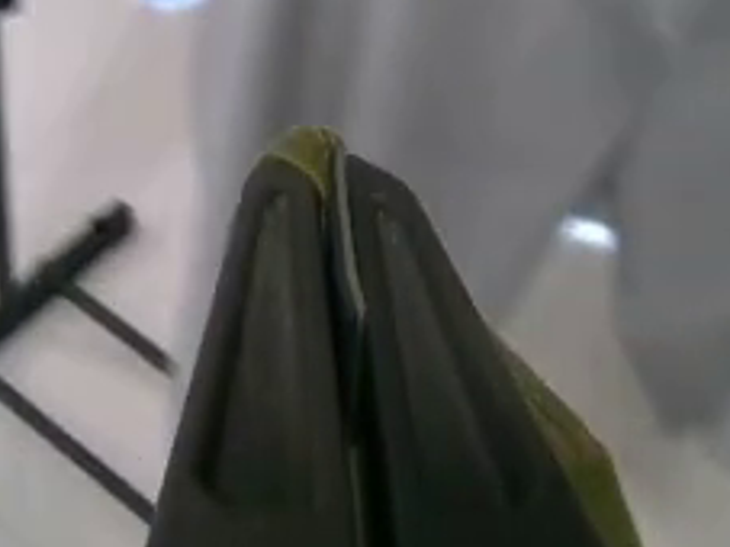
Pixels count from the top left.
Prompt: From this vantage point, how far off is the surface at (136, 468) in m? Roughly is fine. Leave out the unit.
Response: 1.0

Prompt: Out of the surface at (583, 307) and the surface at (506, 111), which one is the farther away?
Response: surface at (583, 307)

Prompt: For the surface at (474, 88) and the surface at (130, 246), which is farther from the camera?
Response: surface at (130, 246)

